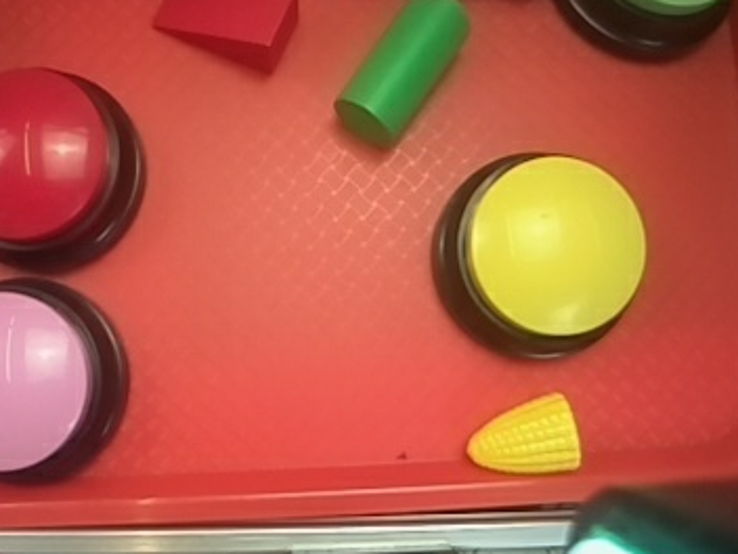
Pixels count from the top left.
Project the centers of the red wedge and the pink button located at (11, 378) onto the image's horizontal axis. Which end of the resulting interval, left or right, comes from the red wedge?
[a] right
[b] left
[a] right
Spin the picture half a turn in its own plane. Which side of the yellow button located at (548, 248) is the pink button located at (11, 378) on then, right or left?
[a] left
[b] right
[b] right
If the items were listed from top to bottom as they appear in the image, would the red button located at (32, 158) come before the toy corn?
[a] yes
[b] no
[a] yes
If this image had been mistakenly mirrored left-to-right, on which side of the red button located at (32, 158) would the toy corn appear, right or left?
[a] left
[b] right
[a] left
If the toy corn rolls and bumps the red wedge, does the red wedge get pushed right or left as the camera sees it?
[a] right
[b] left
[b] left
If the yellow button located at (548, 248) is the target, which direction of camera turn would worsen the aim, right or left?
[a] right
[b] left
[b] left
